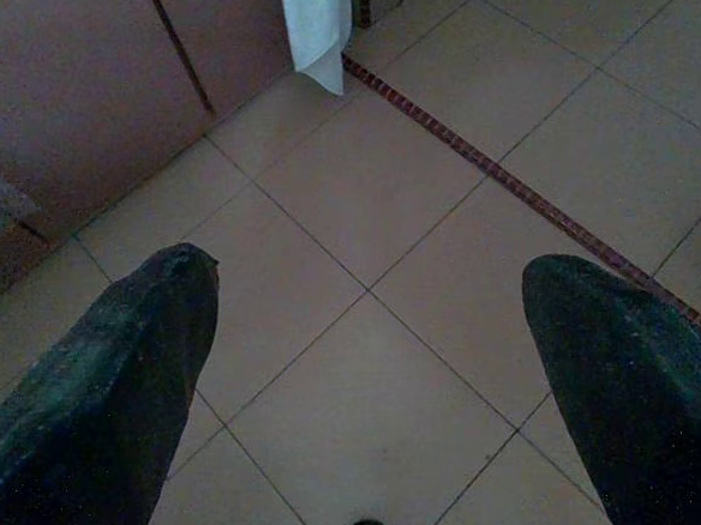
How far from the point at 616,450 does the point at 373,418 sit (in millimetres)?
694

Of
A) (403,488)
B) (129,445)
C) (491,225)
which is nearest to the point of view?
(129,445)

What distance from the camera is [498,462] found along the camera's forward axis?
70.3 centimetres

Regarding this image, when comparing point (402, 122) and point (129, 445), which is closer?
point (129, 445)

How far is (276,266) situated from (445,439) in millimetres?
382

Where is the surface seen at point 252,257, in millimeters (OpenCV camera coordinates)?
(-168, -10, 840)

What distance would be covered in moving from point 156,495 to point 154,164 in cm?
91.1

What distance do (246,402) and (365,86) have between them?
24.41 inches

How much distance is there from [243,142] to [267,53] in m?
0.171

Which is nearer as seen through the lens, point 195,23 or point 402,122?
point 195,23

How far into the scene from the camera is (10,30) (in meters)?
0.547

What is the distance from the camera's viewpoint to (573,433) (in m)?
0.084

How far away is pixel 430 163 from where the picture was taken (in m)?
0.873

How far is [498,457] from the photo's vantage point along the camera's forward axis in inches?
27.73

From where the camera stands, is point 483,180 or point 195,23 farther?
point 483,180

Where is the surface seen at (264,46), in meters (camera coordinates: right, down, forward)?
(-0.157, -0.398, 0.881)

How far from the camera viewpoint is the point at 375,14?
3.258 feet

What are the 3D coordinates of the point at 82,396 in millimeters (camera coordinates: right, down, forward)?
(-32, 16, 58)

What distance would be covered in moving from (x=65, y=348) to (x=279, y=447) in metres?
0.717

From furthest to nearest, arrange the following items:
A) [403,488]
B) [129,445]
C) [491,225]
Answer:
[491,225], [403,488], [129,445]

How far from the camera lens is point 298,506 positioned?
0.701 m

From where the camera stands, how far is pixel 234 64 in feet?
2.812

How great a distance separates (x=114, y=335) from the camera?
0.214 ft
